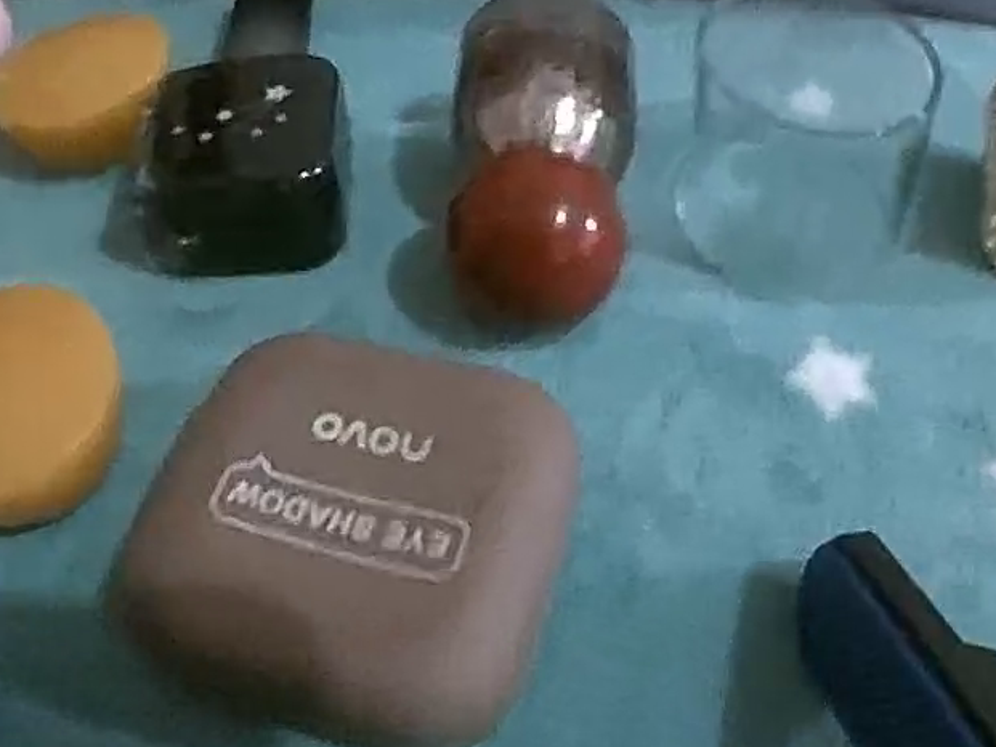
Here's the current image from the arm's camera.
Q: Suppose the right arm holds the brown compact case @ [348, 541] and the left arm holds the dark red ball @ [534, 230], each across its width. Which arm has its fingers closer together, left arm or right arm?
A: left arm
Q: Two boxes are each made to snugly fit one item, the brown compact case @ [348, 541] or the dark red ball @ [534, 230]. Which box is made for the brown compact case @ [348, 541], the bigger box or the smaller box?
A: the bigger box
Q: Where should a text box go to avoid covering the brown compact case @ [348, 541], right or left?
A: right
